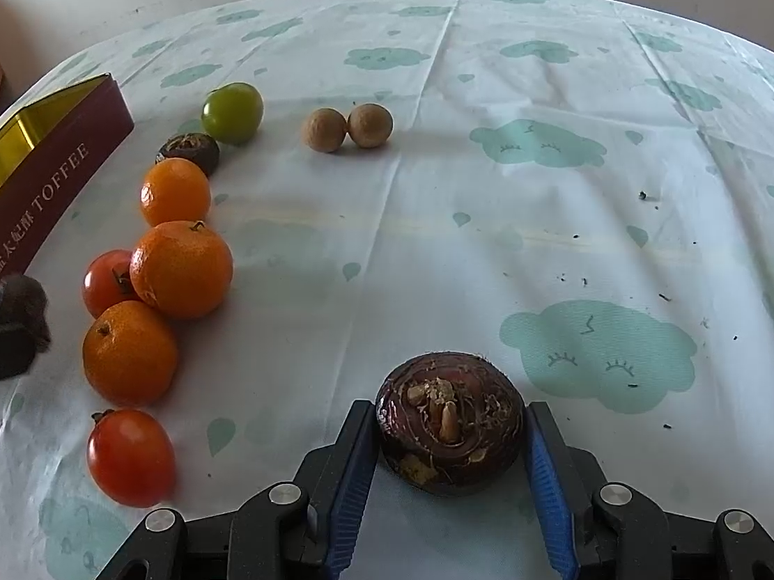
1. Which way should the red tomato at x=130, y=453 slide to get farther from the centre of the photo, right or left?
left
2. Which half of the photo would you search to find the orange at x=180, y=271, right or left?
left
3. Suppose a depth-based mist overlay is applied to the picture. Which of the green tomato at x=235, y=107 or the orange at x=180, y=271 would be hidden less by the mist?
the orange
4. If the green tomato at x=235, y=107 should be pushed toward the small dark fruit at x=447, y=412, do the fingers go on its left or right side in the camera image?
left
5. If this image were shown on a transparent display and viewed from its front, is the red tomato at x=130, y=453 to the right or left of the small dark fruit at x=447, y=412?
left
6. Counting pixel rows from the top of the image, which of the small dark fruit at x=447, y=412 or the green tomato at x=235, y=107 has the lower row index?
the green tomato
